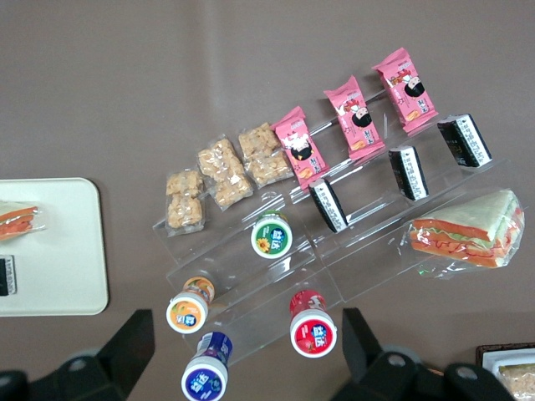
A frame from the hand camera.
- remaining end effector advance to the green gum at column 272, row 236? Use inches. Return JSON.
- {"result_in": 10.8}
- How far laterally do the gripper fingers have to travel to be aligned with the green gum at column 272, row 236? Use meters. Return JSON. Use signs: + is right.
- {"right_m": 0.011}
